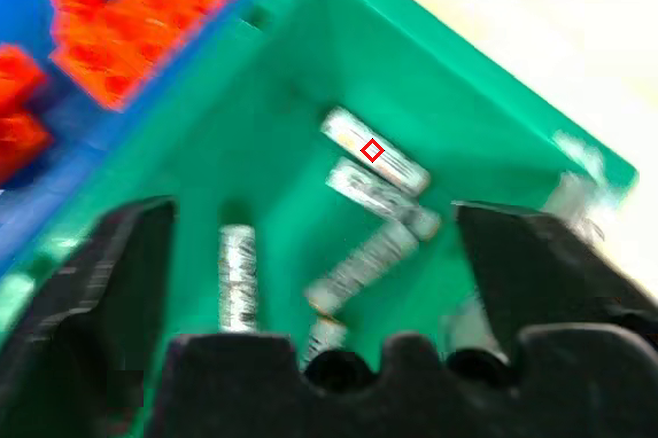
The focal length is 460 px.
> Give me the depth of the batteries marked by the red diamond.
7.9 inches
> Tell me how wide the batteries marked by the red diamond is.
0.6 inches
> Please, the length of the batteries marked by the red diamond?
2.2 inches
